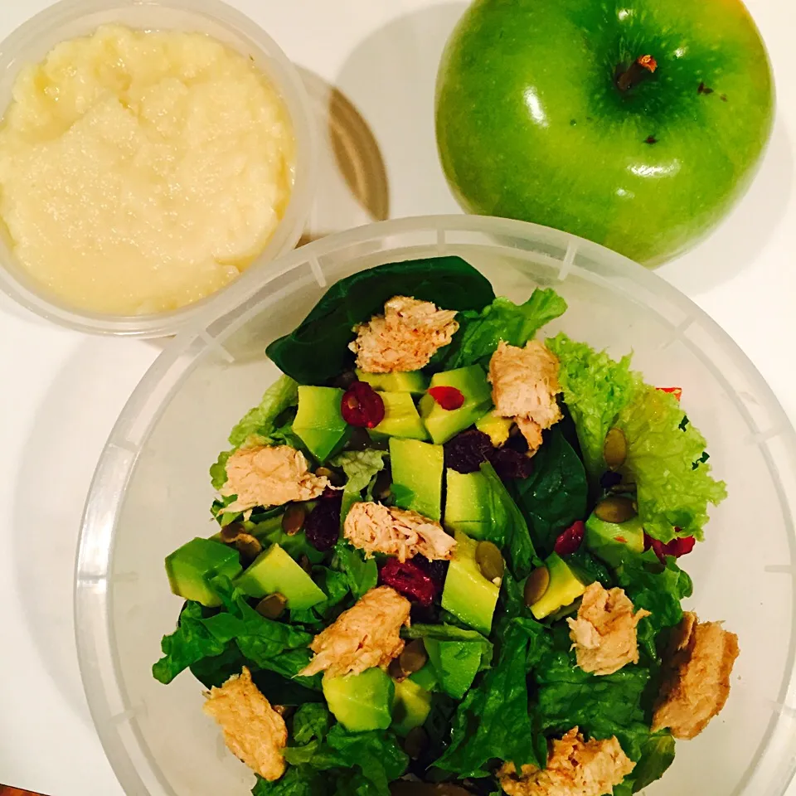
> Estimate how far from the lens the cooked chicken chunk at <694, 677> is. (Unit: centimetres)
About 29.5cm.
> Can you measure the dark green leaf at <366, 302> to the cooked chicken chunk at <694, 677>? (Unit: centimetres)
About 12.2cm.
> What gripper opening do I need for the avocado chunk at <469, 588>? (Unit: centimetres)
About 1.4cm.
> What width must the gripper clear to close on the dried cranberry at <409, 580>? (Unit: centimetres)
About 0.8cm.
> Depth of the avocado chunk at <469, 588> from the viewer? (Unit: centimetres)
About 29.9cm.
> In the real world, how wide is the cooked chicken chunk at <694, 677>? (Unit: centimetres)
About 1.7cm.
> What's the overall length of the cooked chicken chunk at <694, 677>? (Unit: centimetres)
About 3.0cm.
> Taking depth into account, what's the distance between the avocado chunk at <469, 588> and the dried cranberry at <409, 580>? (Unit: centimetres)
About 1.7cm.
